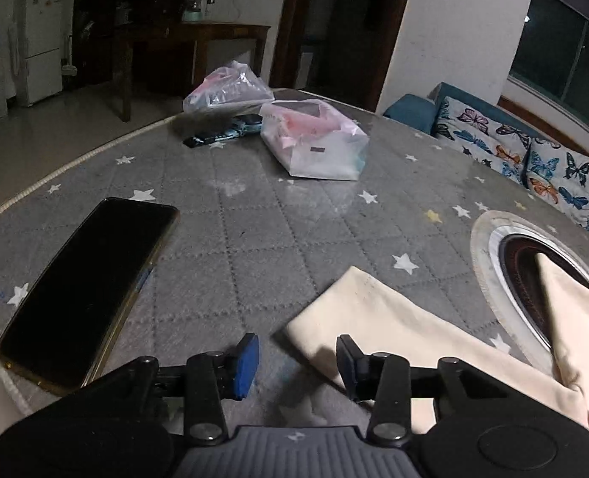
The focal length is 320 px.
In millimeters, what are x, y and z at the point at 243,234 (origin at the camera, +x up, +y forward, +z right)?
(4, 246, -40)

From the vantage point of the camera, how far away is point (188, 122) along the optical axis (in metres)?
0.411

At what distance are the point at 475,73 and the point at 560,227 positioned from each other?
179.0cm

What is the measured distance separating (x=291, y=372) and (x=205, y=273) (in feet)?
0.295

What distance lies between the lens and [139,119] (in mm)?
2225

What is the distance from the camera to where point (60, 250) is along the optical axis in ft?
0.602

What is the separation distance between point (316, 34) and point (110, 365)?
13.094 feet

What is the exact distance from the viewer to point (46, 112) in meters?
2.324

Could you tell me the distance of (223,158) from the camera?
1.115 feet

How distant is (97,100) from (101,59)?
29.85 inches

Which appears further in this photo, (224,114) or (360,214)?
(224,114)

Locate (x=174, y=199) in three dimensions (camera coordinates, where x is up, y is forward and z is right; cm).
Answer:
(3.7, 26.7, -10.7)

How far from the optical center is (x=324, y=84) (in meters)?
3.643

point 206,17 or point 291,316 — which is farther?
point 206,17

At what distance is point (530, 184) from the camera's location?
1.538m

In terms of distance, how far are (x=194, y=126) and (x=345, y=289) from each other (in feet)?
1.061

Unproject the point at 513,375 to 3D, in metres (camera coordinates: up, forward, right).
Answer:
(-0.094, 0.167, 0.156)

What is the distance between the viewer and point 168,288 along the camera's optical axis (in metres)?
0.191

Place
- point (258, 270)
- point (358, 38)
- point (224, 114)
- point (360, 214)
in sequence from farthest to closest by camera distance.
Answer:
1. point (358, 38)
2. point (224, 114)
3. point (360, 214)
4. point (258, 270)

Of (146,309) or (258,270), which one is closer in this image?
(146,309)

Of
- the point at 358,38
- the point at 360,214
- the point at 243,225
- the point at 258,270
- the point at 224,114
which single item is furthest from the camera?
the point at 358,38

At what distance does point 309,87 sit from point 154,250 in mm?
3824

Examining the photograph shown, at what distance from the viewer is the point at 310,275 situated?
224 millimetres
